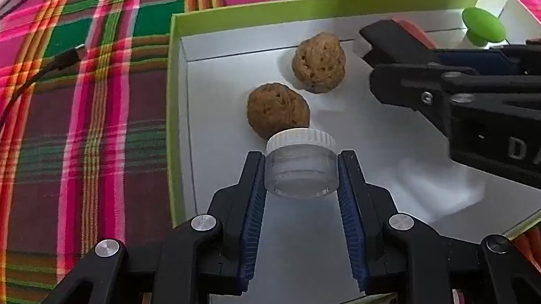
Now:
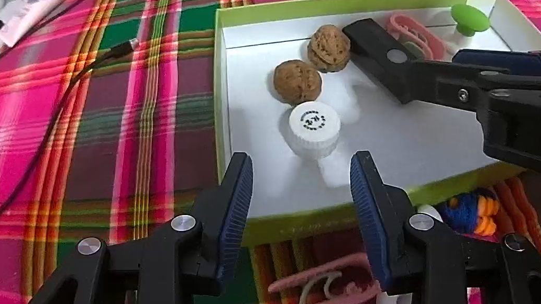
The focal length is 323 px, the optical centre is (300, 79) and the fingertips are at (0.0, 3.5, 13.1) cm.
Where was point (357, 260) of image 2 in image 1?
out of view
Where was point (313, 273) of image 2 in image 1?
out of view
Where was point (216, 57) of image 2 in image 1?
[171, 75]
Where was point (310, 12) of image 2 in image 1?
[288, 16]
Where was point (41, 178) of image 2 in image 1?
out of view
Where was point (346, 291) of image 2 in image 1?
out of view
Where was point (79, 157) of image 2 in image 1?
[20, 197]
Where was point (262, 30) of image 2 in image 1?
[229, 39]
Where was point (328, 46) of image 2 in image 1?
[317, 59]
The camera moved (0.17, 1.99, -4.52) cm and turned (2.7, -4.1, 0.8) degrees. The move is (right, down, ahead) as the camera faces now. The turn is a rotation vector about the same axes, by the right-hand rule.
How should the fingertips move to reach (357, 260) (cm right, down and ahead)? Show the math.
In image 1: out of view, so can't triangulate
Depth ≈ 11.9 cm
Right of the camera ≈ 2.4 cm
Down from the camera ≈ 7.6 cm
From the fingertips = (right, down, depth) − fingertips = (2.4, 7.6, 11.9) − (0.0, 3.5, 13.1) = (2.4, 4.1, -1.2) cm
If I closed now, would that point be between the fingertips? no
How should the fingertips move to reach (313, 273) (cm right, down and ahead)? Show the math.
In image 1: out of view, so can't triangulate
Depth ≈ 11.5 cm
Right of the camera ≈ 0.5 cm
Down from the camera ≈ 8.0 cm
From the fingertips = (right, down, depth) − fingertips = (0.5, 8.0, 11.5) − (0.0, 3.5, 13.1) = (0.5, 4.5, -1.6) cm
If I closed now, would that point be between the fingertips? no
